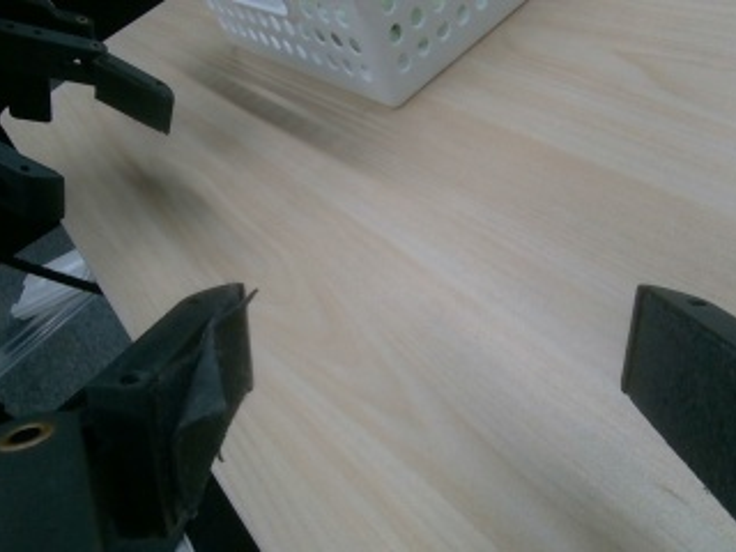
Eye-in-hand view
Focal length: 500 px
> What's the straight distance from pixel [116, 486] over to pixel [654, 198] in inches?
7.6 inches
> Which of pixel [297, 297] and pixel [440, 93] is at the front, depth-wise?
pixel [297, 297]
> which one closer to camera, pixel [624, 58] or pixel [116, 486]?
pixel [116, 486]
> Can you measure pixel [624, 58] to pixel [355, 514] in inches?
9.2 inches
> In this image, which is closer: pixel [355, 514] or pixel [654, 198]?
pixel [355, 514]
